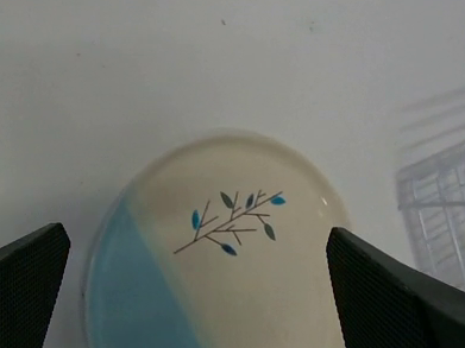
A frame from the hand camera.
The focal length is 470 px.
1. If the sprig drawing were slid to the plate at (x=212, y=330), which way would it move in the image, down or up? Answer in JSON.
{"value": "down"}
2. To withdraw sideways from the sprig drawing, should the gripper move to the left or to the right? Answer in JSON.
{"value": "left"}
